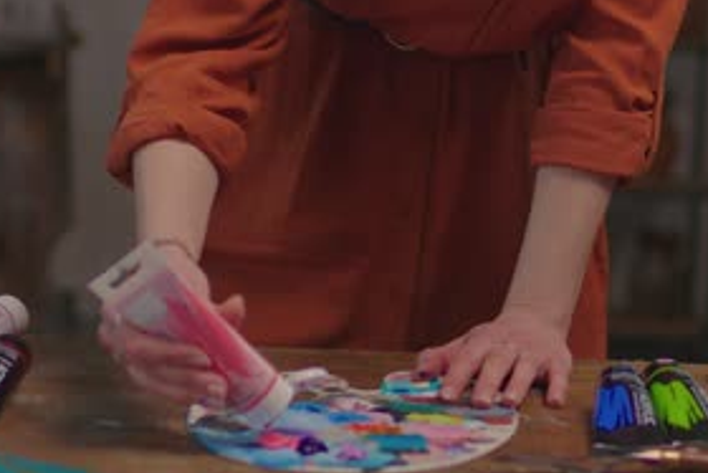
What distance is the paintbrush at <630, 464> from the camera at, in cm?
Maybe 188.0cm.
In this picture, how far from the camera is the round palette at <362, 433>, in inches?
Looks like 76.1in.
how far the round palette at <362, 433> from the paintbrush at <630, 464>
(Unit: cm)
Roughly 23.0cm.
